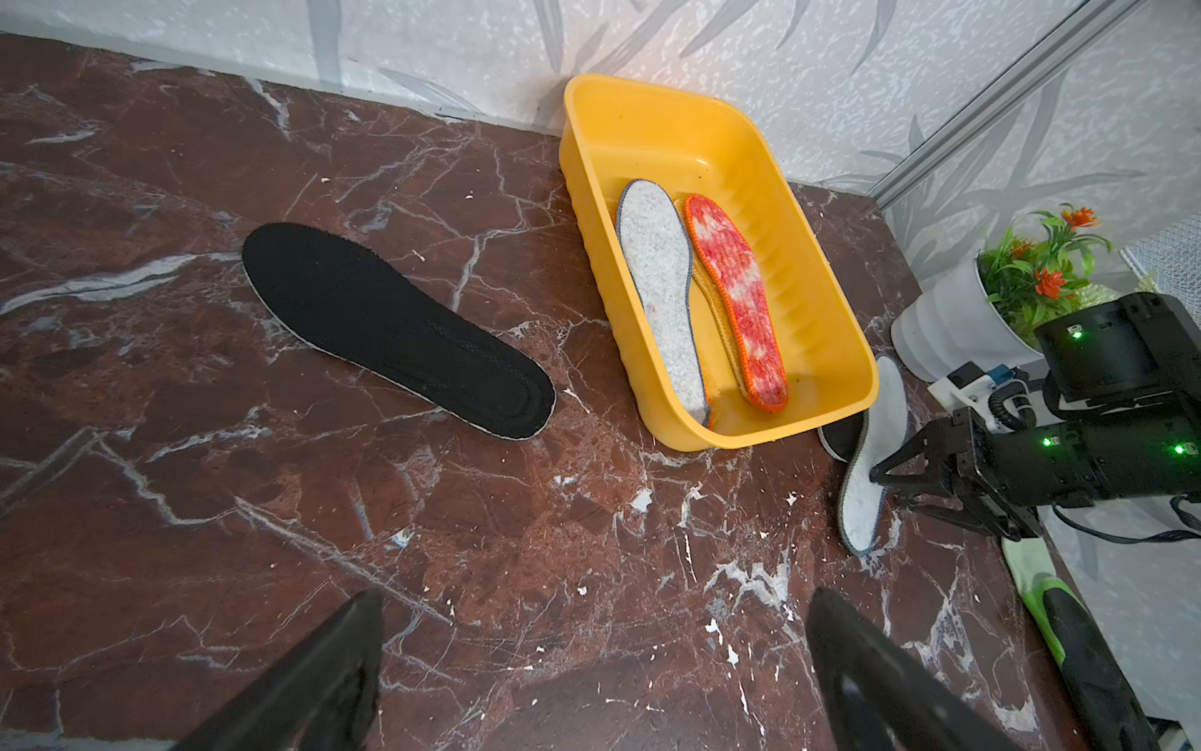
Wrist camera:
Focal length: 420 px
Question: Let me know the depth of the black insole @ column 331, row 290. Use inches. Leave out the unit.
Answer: 12

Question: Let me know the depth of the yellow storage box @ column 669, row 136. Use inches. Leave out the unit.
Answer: 19

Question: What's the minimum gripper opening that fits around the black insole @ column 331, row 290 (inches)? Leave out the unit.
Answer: 3

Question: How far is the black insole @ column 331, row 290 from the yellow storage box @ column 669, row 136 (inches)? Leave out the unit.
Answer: 15

